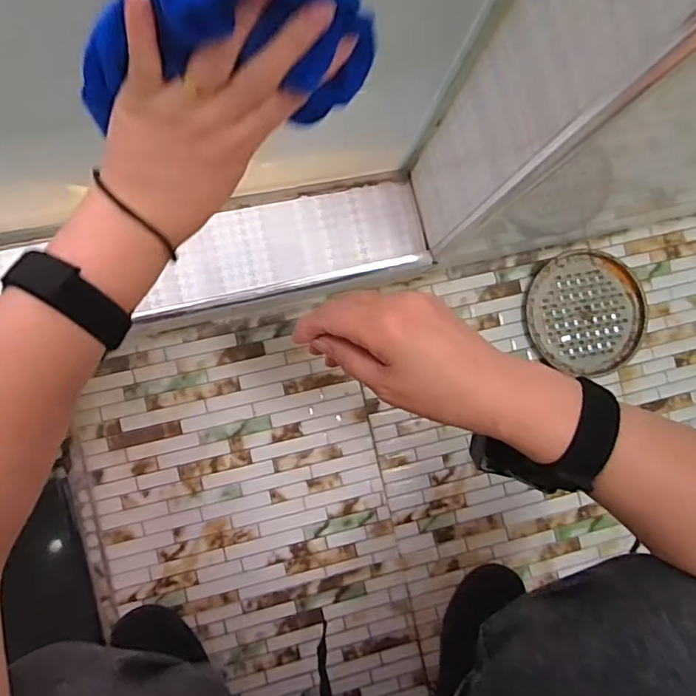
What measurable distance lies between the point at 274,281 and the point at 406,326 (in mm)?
270

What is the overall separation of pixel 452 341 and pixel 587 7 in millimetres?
170

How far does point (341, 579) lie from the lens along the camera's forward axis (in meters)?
0.624

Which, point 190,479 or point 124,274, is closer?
point 124,274

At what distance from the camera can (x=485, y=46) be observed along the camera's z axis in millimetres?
366

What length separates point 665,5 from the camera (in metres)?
0.222

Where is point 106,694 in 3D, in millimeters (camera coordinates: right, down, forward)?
(-111, 159, 263)

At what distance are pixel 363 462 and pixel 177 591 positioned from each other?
23.8 centimetres

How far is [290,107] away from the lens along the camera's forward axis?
1.021 ft

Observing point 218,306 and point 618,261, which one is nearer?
point 218,306

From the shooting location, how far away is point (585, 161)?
66.5cm

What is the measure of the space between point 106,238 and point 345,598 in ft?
1.559

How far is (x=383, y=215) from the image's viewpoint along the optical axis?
1.869 feet

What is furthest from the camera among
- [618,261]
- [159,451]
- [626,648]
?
[618,261]

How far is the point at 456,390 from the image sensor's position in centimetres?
31.1

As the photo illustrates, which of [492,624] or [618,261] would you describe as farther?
[618,261]

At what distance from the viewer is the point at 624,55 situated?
25.0cm

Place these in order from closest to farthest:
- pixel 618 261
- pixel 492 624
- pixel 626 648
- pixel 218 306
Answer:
pixel 626 648
pixel 492 624
pixel 218 306
pixel 618 261

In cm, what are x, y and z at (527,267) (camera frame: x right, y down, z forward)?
(20.9, -9.4, 66.8)

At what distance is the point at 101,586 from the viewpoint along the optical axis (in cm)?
59.5

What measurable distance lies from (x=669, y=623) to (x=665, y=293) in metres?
0.494

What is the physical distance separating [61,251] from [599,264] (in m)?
0.583

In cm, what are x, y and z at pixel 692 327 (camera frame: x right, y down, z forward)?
(41.2, -2.4, 68.5)
